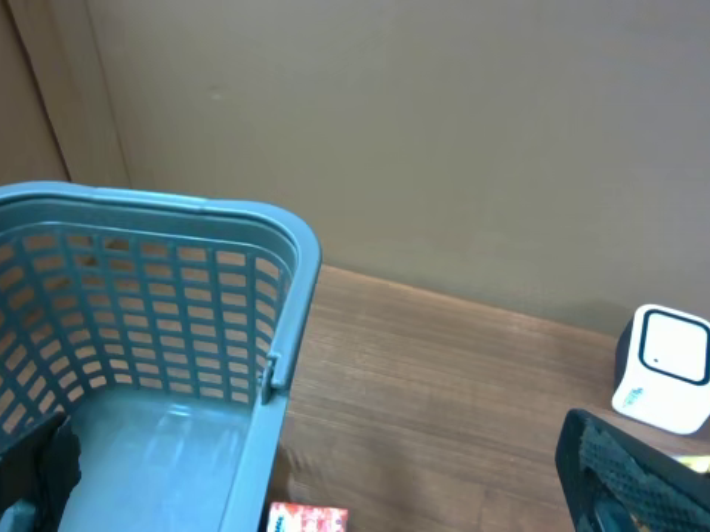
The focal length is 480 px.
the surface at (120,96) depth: 70 centimeters.
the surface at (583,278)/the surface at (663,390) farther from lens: The surface at (583,278).
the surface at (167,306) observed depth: 45 centimeters.
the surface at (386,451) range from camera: 53 centimeters.
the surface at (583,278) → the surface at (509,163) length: 20 centimeters.
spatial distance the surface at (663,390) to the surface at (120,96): 81 centimeters.
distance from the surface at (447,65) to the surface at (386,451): 44 centimeters.
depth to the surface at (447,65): 55 centimeters.
